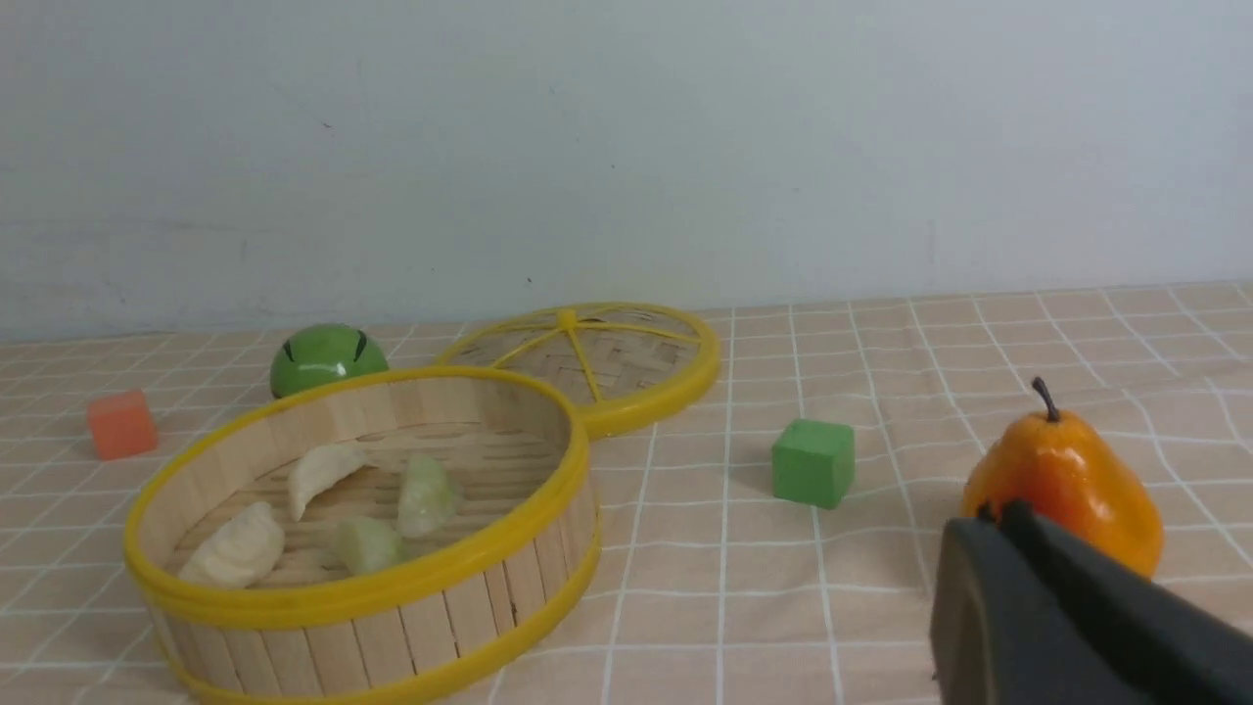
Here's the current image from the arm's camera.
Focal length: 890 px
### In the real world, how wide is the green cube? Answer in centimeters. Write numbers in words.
five centimetres

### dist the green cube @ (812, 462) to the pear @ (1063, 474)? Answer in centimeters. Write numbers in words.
fourteen centimetres

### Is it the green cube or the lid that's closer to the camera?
the green cube

